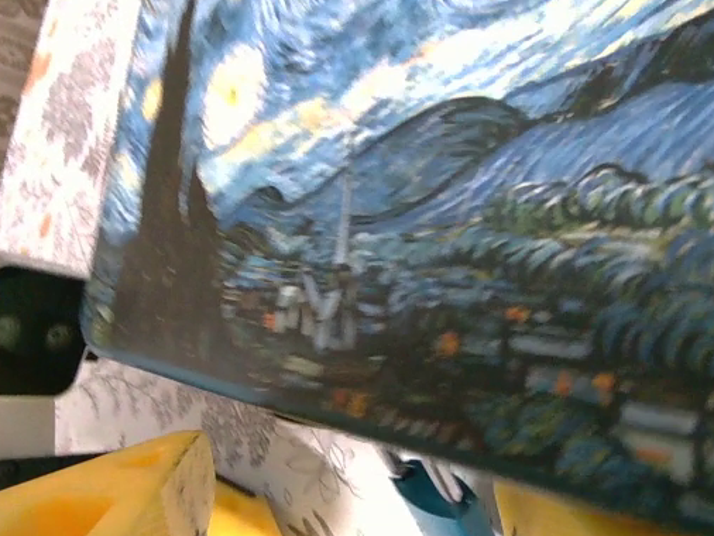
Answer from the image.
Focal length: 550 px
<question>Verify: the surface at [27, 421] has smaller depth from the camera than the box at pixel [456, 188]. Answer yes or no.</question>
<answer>no</answer>
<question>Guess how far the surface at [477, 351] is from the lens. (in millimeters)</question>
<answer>around 69 mm</answer>
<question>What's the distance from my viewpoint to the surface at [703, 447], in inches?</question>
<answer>around 2.1 in</answer>
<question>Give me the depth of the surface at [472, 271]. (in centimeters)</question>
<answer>around 7.1 cm</answer>
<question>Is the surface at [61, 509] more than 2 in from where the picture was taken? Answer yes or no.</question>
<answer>yes</answer>
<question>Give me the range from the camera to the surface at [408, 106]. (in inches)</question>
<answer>around 3.2 in</answer>
